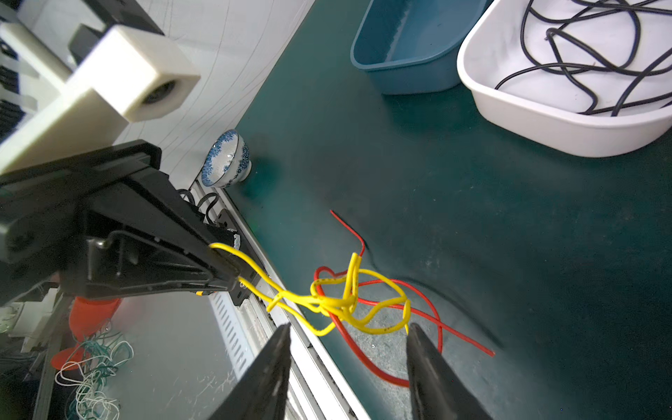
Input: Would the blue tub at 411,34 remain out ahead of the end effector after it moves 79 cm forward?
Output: no
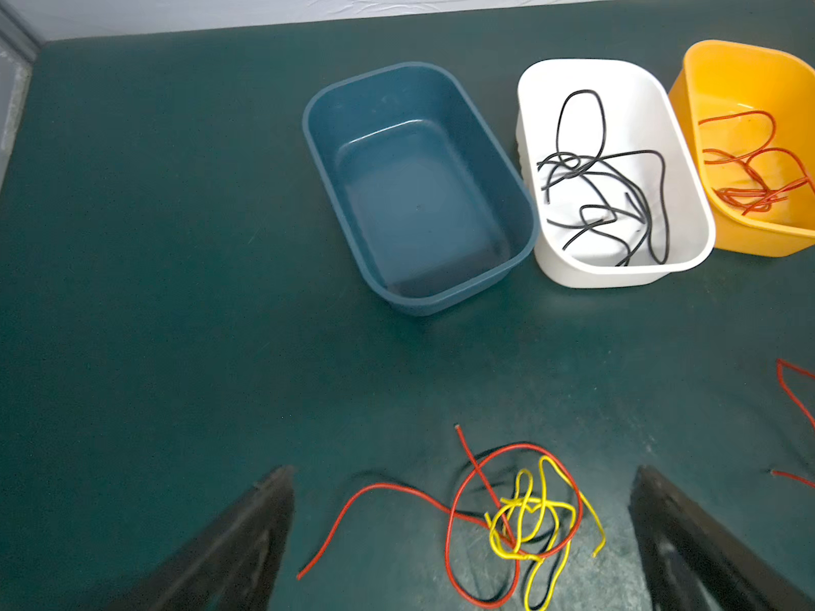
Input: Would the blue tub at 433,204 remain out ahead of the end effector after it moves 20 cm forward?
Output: yes
